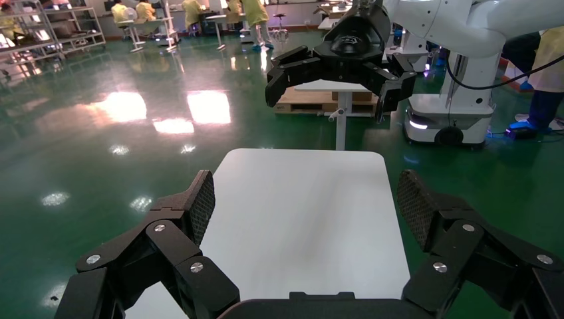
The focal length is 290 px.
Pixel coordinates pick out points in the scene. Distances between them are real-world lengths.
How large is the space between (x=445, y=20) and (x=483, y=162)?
1.770m

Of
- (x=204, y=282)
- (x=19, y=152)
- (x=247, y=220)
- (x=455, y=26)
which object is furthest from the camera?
(x=19, y=152)

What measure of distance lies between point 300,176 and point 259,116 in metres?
2.058

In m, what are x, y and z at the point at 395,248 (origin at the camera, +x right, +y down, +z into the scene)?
(0.264, 0.202, 0.677)

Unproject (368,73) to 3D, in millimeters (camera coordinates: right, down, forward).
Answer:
(92, -96, 309)

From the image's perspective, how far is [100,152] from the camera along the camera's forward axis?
2371mm

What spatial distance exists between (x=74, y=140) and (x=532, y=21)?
3056mm

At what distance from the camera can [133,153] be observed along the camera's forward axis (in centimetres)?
235.6

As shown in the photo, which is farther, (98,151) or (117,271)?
(98,151)

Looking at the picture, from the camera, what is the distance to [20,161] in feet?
7.441

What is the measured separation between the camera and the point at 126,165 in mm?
2215

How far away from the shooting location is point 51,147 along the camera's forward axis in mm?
2440

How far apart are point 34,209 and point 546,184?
3129mm

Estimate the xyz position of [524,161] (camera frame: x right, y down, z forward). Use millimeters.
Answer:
(1589, -8, 1884)

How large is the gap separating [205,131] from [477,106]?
2131 millimetres

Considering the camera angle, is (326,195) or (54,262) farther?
(54,262)

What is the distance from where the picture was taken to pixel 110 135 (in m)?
2.592

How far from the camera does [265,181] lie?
898 millimetres

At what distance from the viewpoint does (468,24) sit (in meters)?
0.490

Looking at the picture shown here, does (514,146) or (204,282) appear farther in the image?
(514,146)

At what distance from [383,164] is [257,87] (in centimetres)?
275.9

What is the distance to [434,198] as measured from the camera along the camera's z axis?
0.411 ft

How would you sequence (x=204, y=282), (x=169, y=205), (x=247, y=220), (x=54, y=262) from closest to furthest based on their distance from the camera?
(x=204, y=282) < (x=169, y=205) < (x=247, y=220) < (x=54, y=262)
